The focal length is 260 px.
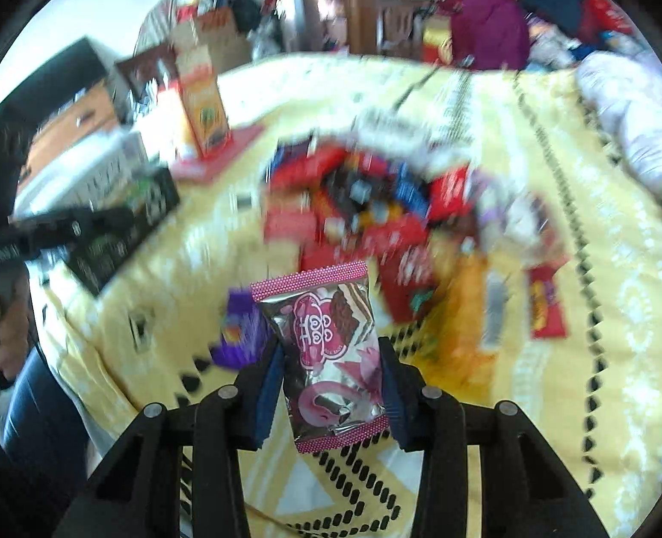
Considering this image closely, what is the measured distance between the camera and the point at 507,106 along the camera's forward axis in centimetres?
50.8

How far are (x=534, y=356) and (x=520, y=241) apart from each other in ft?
0.36

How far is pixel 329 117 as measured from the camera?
444 millimetres

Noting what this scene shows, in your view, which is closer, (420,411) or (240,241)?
(420,411)

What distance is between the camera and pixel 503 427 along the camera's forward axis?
52 mm

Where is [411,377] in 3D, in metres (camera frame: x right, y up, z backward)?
(0.028, -0.038, -0.083)

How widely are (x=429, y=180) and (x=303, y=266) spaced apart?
160 mm

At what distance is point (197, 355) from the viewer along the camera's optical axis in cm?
18.4

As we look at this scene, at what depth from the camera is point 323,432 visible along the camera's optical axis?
0.312ft

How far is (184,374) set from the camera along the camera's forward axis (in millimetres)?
172

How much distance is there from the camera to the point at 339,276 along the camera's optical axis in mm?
108

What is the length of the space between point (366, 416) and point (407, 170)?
0.24m

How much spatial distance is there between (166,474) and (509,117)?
0.76 m

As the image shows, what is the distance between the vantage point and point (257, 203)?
0.30 m

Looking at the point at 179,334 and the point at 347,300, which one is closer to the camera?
the point at 347,300

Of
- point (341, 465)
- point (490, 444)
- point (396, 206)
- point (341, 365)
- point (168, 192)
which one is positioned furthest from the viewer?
point (168, 192)

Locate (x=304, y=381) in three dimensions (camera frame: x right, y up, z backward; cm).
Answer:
(-1.0, -4.3, -9.4)

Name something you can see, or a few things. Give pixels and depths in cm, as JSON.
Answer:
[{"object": "shiny silver-and-pink wafer packet", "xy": [326, 355], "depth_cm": 9.5}]
